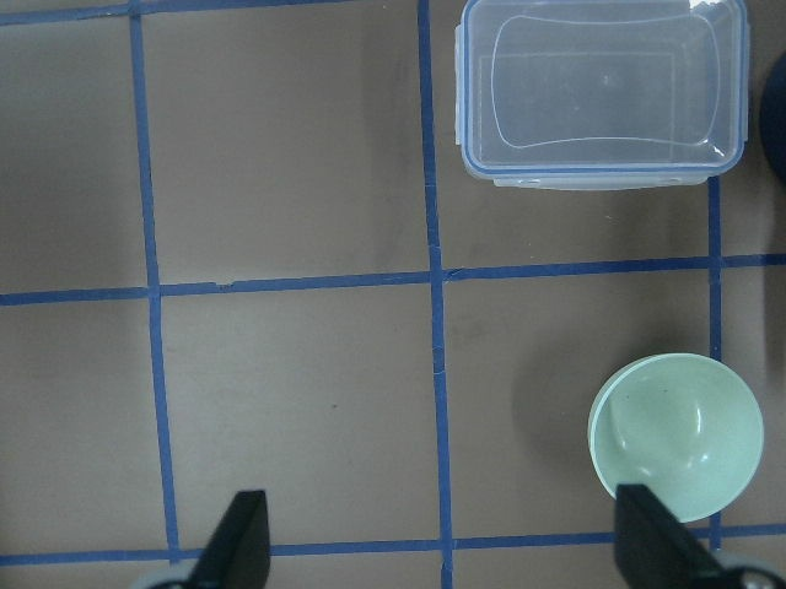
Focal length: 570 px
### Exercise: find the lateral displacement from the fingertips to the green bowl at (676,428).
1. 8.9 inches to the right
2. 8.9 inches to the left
1

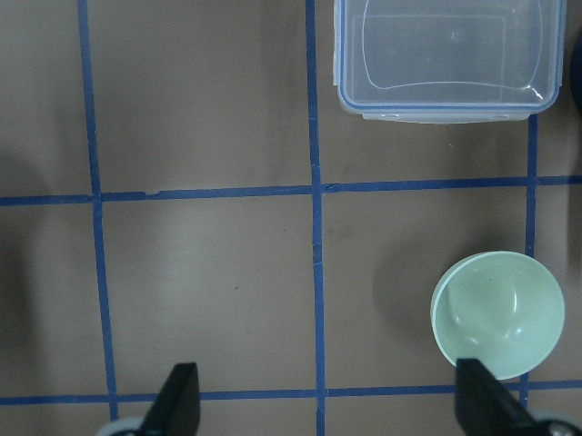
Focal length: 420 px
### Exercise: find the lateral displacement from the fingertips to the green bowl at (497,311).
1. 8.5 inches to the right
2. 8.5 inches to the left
1

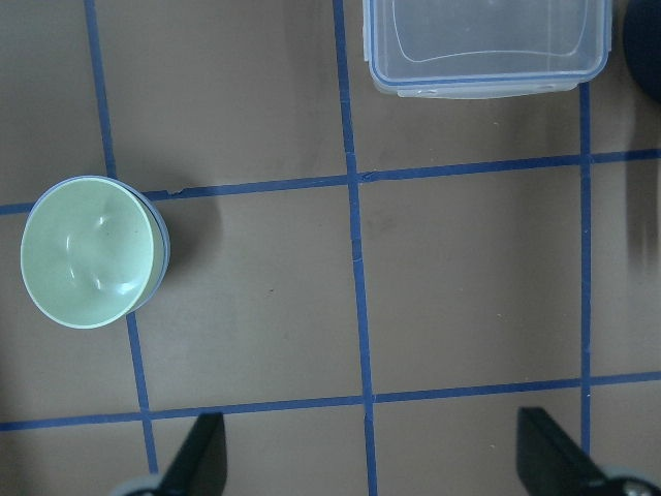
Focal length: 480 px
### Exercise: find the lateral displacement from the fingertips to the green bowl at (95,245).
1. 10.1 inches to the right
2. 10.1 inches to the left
2

